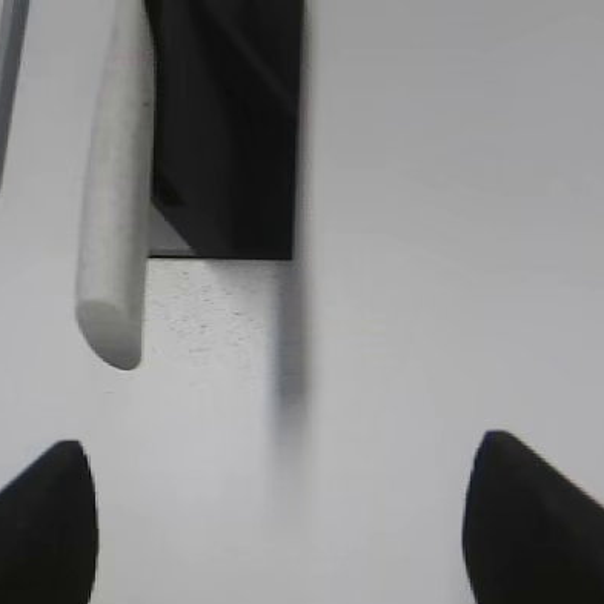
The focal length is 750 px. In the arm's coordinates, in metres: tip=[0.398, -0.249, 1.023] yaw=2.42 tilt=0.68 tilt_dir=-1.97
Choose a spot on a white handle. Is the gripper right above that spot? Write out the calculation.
White handle: at (111, 275)
Going straight down, the gripper lands at: (401, 500)
Gap right in the picture ≈ -0.074 m
Gap up in the picture ≈ 0.068 m
Picture right, in the arm's axes = (cos(yaw), sin(yaw)) = (cos(2.42), sin(2.42)) = (-0.751, 0.661)
Picture up, in the arm's axes = (-sin(yaw), cos(yaw)) = (-0.661, -0.751)
Move = gap right * picture right + gap up * picture up = -0.074 * (-0.751, 0.661) + 0.068 * (-0.661, -0.751) = (0.011, -0.100) m
New position = tip + move = (0.398, -0.249) + (0.011, -0.100) = (0.409, -0.349) m
Length of the move = sqrt(0.011^2 + (-0.100)^2) = 0.101 m
Lined up (within 0.02 m)? 0.101 >= 0.02, so no
